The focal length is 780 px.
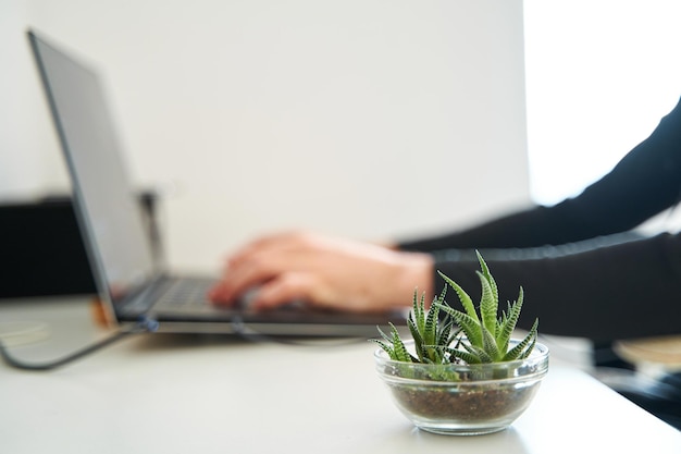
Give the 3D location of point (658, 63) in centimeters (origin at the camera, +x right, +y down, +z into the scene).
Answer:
(66, -34, 162)

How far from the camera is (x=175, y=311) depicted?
89cm

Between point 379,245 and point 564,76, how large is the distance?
2.63ft

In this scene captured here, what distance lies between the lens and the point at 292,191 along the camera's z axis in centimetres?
180

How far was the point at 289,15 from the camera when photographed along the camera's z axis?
5.89 ft

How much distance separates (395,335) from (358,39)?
1.41 m

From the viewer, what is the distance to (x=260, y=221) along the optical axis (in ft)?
5.90

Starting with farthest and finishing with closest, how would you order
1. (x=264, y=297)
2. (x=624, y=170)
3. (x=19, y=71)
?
(x=19, y=71), (x=624, y=170), (x=264, y=297)

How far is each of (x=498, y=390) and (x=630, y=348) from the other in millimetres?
336

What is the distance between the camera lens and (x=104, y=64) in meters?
1.76

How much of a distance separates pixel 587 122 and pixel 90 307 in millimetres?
1207

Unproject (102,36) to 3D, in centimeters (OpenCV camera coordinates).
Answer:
(-54, -43, 176)

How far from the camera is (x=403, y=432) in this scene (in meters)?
0.51

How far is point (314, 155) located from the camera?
1.81 metres

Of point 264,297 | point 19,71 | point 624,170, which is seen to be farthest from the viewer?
point 19,71

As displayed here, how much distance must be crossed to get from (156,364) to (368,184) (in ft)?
3.58

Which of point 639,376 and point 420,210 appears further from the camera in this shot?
point 420,210

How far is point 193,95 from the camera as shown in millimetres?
1786

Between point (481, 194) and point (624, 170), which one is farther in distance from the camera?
point (481, 194)

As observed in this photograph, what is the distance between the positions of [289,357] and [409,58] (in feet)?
3.83

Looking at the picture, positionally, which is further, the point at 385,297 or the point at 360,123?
the point at 360,123

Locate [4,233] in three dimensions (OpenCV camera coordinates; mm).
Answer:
(-570, 11, 1321)

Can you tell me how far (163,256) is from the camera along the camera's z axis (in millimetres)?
1754
